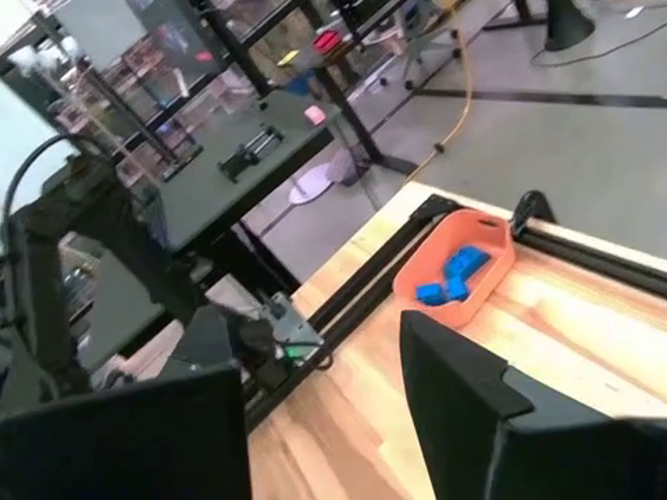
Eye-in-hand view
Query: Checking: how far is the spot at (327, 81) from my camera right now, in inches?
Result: Roughly 97.3in
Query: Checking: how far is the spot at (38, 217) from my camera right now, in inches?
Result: Roughly 17.0in
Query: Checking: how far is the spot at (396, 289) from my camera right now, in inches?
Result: Roughly 23.5in
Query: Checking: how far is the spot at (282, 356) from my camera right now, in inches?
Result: Roughly 26.3in
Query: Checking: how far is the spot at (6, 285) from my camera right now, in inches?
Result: Roughly 16.3in
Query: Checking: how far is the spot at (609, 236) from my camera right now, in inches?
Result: Roughly 60.5in
